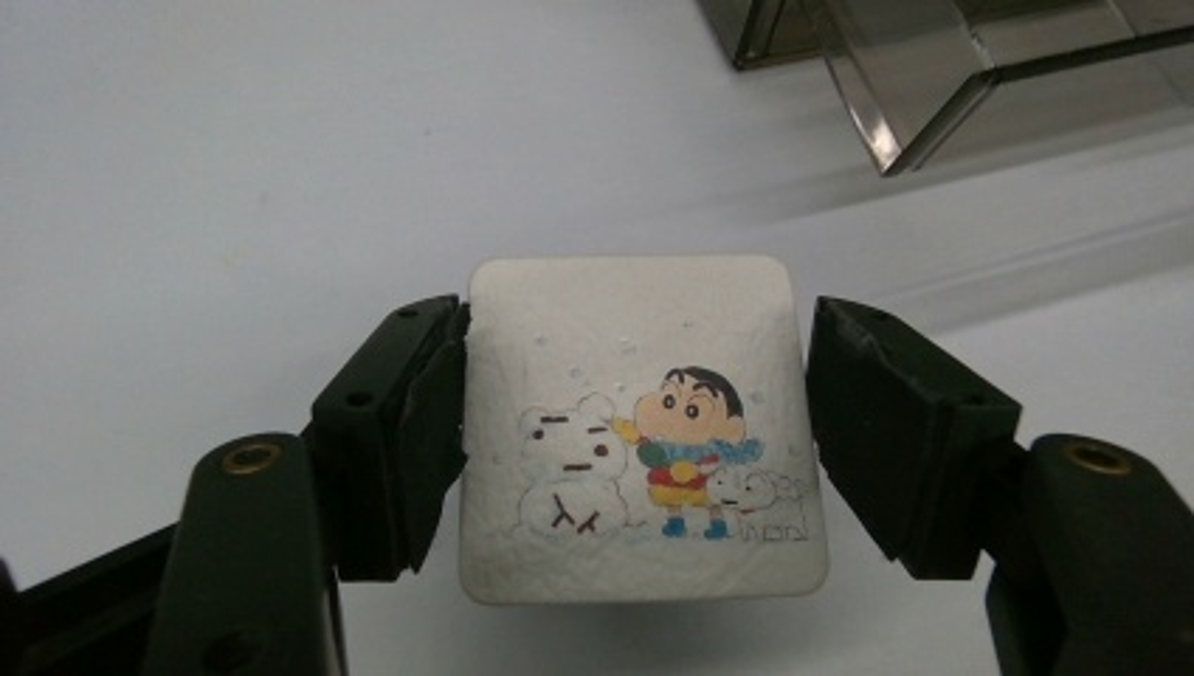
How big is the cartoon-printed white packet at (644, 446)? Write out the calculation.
Real size ≈ 5.1 cm
Edge pixels: (644, 257), (644, 601)
Apparent size = 601 − 257 = 344 px
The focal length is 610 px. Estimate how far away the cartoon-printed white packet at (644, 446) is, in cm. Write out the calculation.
Depth = focal length × real size / apparent size = 610 × 5.1 / 344 = 9.0 cm
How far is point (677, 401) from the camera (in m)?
0.091
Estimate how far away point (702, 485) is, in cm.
8.7
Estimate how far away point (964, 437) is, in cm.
6.8
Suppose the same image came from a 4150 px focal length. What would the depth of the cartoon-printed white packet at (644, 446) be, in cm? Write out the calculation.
Depth = focal length × real size / apparent size = 4150 × 5.1 / 344 = 61.5 cm
